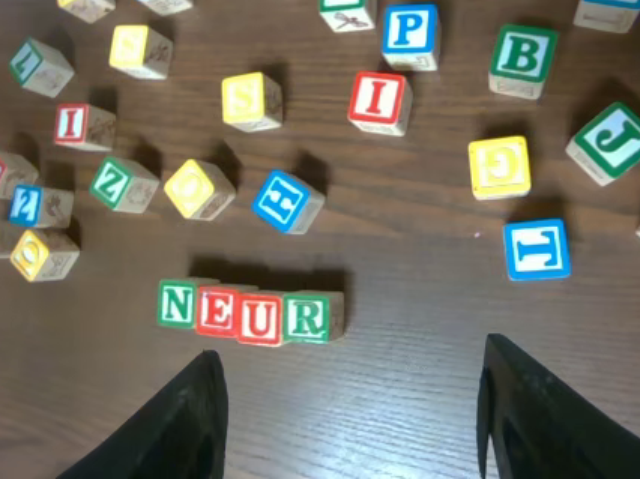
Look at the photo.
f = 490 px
TCP lateral offset to the blue-framed block at pixel column 556, row 248 (cm; count right as positive)	+11.2
finger-to-green-faced cube at pixel column 616, row 140 gap (cm)	22.0
sideways alignment to the yellow block at pixel column 496, row 155 (cm; count right as positive)	+8.4
forward reach from the fingertips to the blue-framed block at pixel column 556, row 248 (cm)	14.9
the yellow block at pixel column 496, row 155 depth (cm)	26.5
